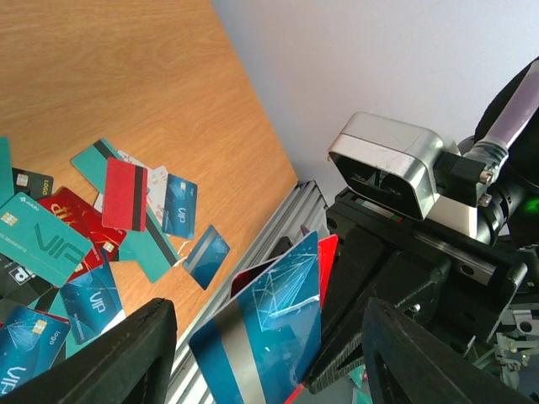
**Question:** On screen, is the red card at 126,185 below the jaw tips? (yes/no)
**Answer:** no

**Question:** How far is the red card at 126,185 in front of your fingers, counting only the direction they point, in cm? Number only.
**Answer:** 29.5

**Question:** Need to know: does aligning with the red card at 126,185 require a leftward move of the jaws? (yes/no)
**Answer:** yes

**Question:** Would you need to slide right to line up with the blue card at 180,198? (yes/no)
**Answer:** no

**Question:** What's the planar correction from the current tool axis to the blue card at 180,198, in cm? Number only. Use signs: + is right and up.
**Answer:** (-12.9, -13.1)

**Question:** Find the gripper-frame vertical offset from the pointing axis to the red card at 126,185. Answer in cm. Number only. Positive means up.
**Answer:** -8.8

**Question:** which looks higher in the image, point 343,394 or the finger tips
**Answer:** the finger tips

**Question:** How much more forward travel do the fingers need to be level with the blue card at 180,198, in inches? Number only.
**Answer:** 13.7

